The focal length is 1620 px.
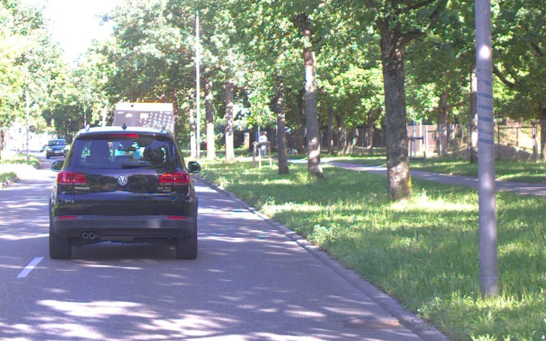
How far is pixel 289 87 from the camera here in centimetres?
5626

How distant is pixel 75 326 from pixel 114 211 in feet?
18.2

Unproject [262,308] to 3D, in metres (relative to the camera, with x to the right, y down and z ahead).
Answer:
(-0.10, 1.24, 14.71)

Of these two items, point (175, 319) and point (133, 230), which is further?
point (133, 230)

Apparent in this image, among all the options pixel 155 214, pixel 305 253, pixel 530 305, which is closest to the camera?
pixel 530 305

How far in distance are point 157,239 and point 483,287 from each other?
5.97 metres

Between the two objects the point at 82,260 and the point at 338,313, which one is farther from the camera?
the point at 82,260

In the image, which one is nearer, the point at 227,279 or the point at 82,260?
the point at 227,279

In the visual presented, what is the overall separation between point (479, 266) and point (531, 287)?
2.45m

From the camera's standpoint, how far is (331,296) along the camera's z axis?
15750 millimetres

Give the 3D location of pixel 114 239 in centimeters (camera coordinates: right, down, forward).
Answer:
(-186, 80, 1897)

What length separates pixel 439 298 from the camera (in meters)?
14.1

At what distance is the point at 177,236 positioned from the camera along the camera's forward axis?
19165 millimetres

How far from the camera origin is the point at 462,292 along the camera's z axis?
1431 centimetres

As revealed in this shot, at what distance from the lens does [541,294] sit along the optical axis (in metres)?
14.0

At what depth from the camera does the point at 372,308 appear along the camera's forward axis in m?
14.8

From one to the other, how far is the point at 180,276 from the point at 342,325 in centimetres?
465

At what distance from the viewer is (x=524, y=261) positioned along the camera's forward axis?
668 inches

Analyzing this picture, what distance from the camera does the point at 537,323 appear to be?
11.7 metres

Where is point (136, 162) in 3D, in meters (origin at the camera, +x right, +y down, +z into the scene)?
(-1.62, -0.09, 19.19)

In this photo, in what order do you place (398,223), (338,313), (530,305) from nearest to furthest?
(530,305)
(338,313)
(398,223)

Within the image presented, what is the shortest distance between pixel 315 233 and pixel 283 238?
0.52m

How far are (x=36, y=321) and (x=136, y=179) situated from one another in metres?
5.56
